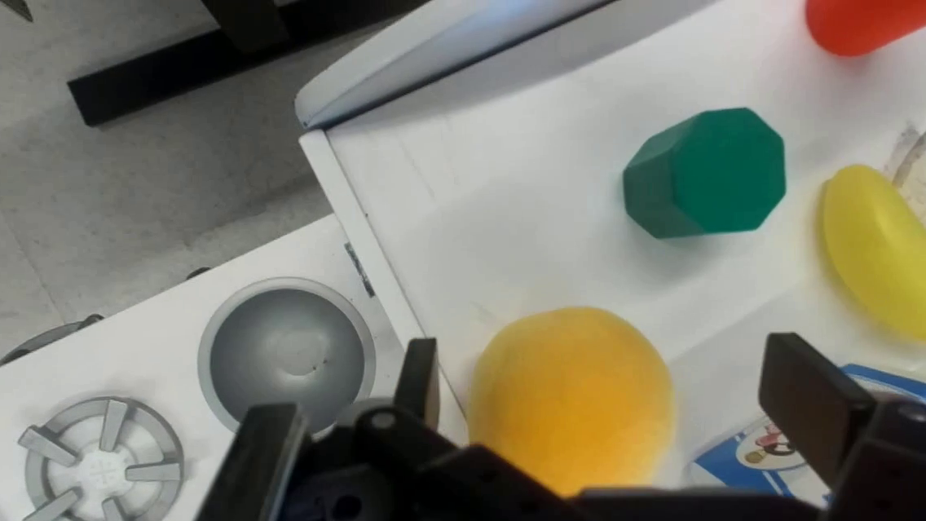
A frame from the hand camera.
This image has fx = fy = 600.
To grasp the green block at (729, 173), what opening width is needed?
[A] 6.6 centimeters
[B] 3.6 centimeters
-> [B]
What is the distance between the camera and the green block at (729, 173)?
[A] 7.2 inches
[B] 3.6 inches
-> [A]
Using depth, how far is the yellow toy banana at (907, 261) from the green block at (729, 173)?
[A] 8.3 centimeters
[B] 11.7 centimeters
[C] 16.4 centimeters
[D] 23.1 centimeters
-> [A]
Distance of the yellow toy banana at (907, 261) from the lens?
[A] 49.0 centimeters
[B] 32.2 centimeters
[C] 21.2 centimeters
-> [C]
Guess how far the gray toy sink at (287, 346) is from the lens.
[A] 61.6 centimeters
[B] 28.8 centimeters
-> [A]
